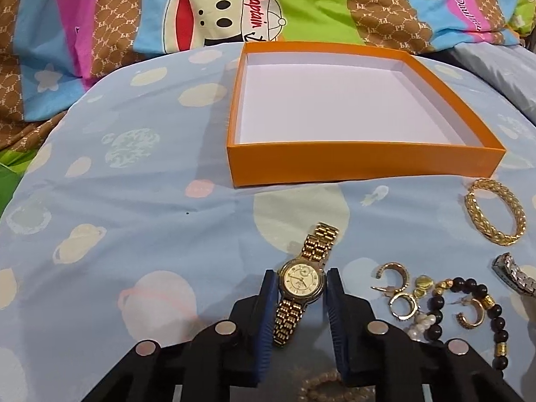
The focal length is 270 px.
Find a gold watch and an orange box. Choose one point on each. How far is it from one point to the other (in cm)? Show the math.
Gold watch: at (301, 277), depth ~ 12.4 cm
Orange box: at (318, 111), depth ~ 22.7 cm
Gap across the image ~ 11.8 cm
Depth gap = 22.7 - 12.4 = 10.3 cm
Distance = sqrt(gap across the image**2 + depth gap**2) = sqrt(11.8**2 + 10.3**2) = 15.7 cm
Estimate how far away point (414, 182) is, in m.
0.170
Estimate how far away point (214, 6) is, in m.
0.336
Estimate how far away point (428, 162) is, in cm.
16.6
